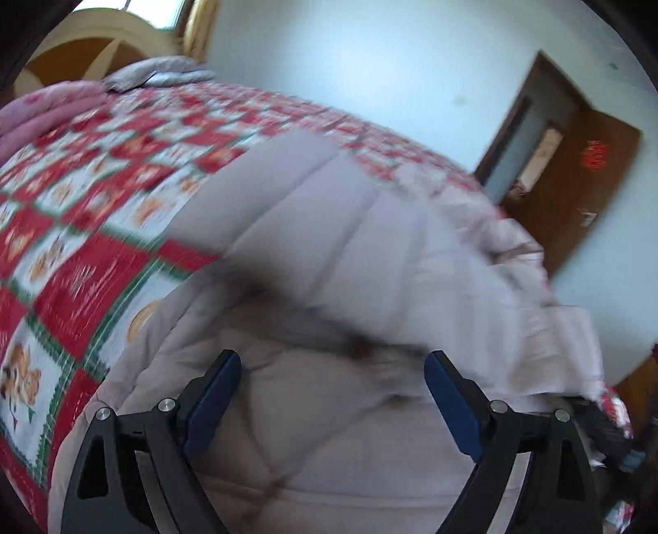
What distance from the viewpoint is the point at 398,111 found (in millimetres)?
1649

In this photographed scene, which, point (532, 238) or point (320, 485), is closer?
point (320, 485)

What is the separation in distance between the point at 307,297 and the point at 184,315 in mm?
68

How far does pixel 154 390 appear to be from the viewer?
0.084m

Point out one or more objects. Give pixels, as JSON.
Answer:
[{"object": "pale pinkish-grey padded coat", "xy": [312, 230]}]

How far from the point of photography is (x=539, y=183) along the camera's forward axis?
1821 mm

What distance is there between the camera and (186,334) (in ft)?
0.362

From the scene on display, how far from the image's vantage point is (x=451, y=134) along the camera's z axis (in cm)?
168.7

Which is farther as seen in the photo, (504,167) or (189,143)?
(504,167)

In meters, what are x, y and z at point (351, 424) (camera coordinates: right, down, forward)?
(0.009, 0.066, 0.106)

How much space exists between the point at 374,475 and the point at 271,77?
92.49 inches

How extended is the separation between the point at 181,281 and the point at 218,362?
0.280 ft

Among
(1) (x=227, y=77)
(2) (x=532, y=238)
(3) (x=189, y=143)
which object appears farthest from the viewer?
(2) (x=532, y=238)

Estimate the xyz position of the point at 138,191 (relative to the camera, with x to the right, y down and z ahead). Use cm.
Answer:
(-20.2, -9.5, 19.5)

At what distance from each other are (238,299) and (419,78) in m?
2.195

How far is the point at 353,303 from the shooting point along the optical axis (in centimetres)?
11.9

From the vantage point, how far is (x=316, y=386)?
0.111 m

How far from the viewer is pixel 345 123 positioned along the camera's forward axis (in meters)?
0.747
